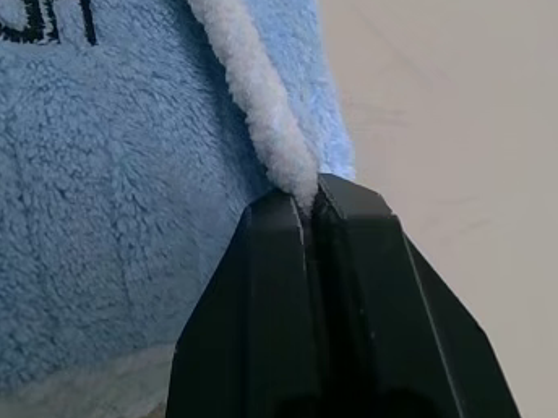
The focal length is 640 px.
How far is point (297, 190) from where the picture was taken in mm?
94

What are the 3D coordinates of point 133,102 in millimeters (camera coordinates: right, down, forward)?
(-22, -16, 94)

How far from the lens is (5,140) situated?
0.268 feet

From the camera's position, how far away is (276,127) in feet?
0.32

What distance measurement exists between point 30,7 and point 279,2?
1.87 inches

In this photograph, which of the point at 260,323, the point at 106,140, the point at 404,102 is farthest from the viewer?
the point at 404,102

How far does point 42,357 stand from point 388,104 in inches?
4.98

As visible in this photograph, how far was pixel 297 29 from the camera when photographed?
0.12 m

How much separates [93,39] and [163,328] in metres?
0.04

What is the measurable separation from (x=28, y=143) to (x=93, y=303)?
0.076ft

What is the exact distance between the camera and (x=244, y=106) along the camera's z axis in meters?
0.10

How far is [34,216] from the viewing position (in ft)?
0.27

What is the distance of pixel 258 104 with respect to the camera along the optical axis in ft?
0.32

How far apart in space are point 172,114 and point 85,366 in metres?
0.04

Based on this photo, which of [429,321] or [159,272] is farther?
[159,272]

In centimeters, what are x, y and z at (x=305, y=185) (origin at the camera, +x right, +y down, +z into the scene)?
(0.4, -0.4, 9.5)

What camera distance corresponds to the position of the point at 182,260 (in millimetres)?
95

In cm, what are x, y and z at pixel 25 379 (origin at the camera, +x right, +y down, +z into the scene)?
(-3.1, 2.1, 7.7)

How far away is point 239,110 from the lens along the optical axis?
102 millimetres

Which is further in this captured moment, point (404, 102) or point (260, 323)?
point (404, 102)

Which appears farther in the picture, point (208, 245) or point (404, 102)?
point (404, 102)

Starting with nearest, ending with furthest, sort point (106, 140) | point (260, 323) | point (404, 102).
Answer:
point (260, 323), point (106, 140), point (404, 102)

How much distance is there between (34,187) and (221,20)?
40 millimetres
